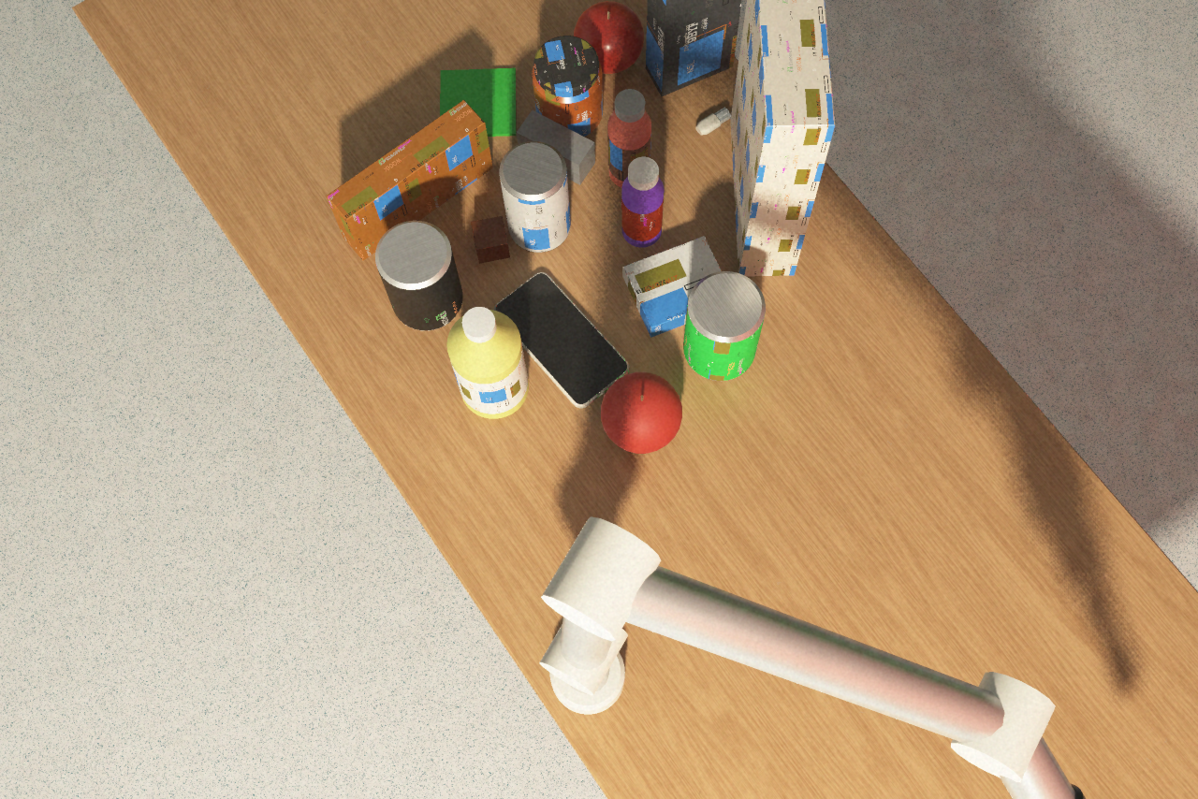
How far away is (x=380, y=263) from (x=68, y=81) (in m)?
1.240

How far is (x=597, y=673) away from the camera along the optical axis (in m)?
1.145

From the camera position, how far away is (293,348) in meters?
2.139

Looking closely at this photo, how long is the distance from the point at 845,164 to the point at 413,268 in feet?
3.579

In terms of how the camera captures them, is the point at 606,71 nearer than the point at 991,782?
No

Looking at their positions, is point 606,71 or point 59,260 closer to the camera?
point 606,71

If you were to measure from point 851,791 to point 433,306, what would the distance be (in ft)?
1.994

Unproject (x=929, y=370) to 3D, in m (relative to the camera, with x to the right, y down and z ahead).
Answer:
(0.335, -0.029, 1.412)

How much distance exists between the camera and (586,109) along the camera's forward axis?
1456 mm

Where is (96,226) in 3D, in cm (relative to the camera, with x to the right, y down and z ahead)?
(-79.7, -27.4, 221.6)

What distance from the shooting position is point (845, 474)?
1376 mm

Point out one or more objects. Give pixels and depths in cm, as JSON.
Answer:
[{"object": "can", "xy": [419, 275], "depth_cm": 133.6}, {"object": "cube", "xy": [490, 239], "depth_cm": 143.3}]

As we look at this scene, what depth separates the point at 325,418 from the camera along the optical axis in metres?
2.099

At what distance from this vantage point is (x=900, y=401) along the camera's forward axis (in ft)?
4.596

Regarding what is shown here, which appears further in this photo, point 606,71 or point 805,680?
point 606,71

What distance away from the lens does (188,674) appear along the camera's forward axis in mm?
1972

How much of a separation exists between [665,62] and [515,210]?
240mm

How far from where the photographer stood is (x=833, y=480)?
137.4 cm
